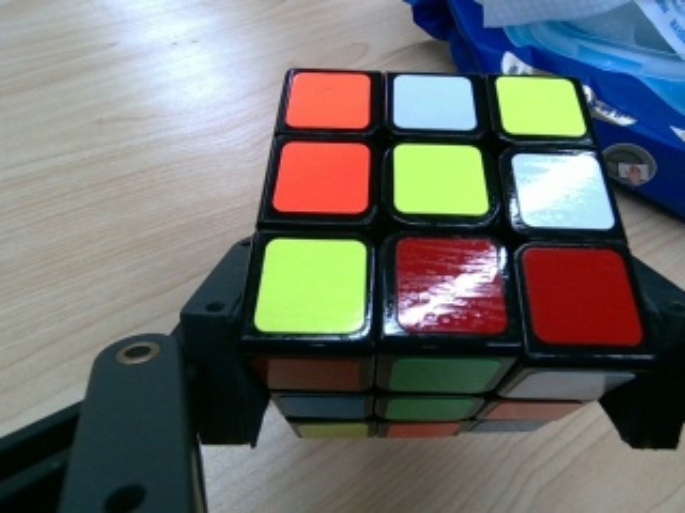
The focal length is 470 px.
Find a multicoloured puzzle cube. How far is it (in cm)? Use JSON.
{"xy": [437, 246], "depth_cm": 7.3}
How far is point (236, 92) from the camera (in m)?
0.224
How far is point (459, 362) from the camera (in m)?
0.068
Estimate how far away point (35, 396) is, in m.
0.139
